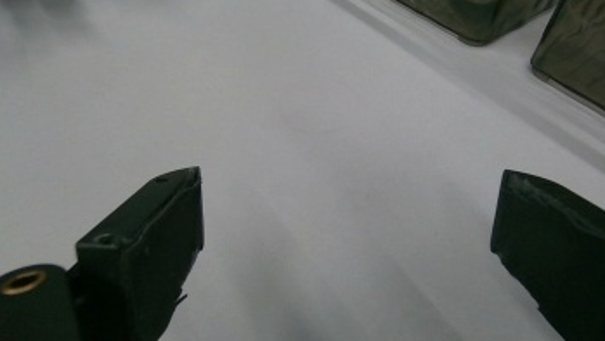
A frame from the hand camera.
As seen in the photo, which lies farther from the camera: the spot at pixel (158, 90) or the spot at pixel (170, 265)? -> the spot at pixel (158, 90)
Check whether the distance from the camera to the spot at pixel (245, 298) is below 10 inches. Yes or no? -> yes
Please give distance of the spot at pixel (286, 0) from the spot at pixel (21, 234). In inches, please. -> 7.7 inches
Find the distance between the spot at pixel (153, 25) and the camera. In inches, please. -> 9.4 inches
